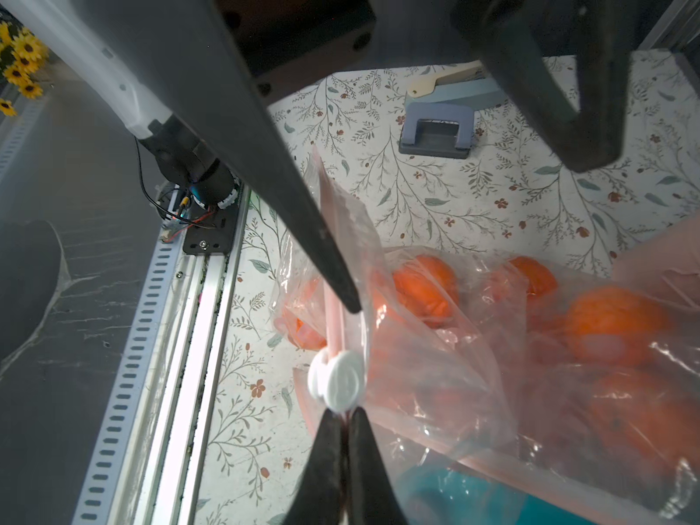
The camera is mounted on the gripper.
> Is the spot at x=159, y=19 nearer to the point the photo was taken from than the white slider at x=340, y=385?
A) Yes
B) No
A
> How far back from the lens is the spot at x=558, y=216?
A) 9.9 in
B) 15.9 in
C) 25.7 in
B
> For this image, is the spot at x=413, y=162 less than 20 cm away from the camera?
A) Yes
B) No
B
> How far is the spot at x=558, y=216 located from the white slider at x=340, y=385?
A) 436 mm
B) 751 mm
A
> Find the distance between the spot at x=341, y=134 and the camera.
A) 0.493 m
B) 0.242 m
A
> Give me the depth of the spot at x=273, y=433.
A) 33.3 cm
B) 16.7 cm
A
